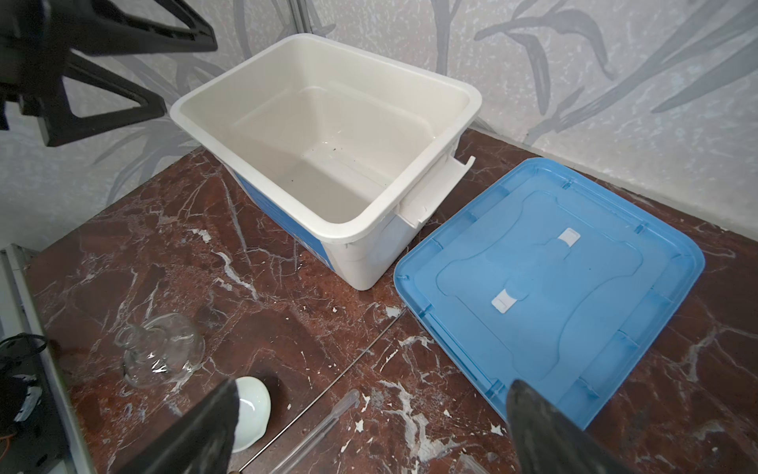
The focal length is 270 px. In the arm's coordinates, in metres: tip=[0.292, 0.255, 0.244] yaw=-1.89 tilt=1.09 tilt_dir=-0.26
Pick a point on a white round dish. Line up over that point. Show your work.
White round dish: pixel (251, 389)
Spot straight below the gripper: (391, 424)
Gap right in the picture ≈ -0.155 m
Gap up in the picture ≈ 0.031 m
Picture right, in the arm's axes = (cos(yaw), sin(yaw)) = (cos(-1.89), sin(-1.89)) = (-0.314, -0.949)
Picture up, in the arm's axes = (-sin(yaw), cos(yaw)) = (0.949, -0.314)
Move = gap right × picture right + gap up × picture up = -0.155 × (-0.314, -0.949) + 0.031 × (0.949, -0.314) = (0.078, 0.137) m
New position = tip + move = (0.292, 0.255) + (0.078, 0.137) = (0.370, 0.392) m
Distance to move = √(0.078² + 0.137²) = 0.158 m
Lined up to begin with (within 0.02 m)? 0.158 ≥ 0.02, so no
